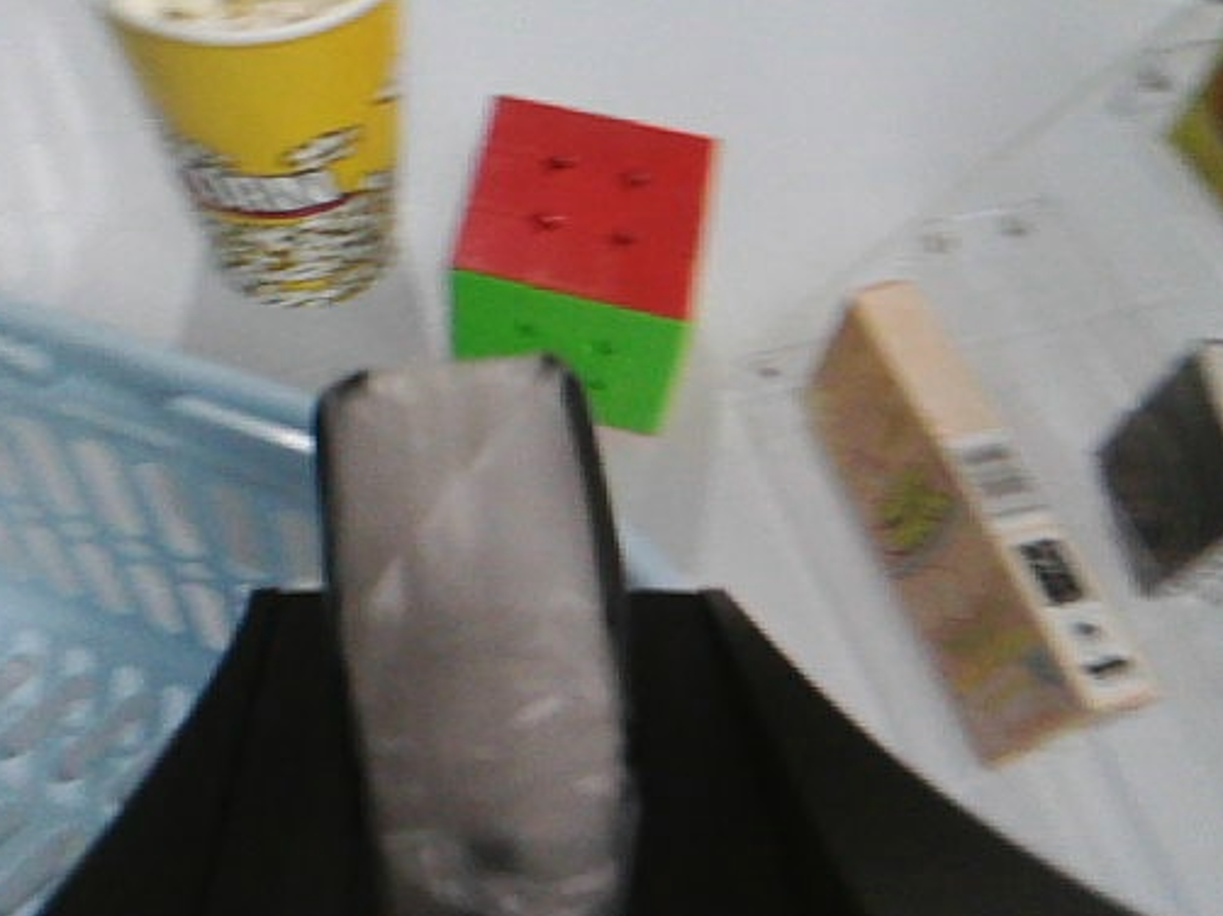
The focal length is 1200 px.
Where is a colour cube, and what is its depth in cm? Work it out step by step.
Pixel: (581, 239)
Edge pixels: (459, 241), (693, 287)
Apparent span = √((693 − 459)² + (287 − 241)²) = 238 px
Physical span ≈ 8.5 cm
Distance from the camera = focal length × physical span ÷ apparent span = 1200 × 8.5 ÷ 238 = 42.9 cm
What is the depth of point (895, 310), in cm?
42.8
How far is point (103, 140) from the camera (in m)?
0.567
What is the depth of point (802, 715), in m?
0.094
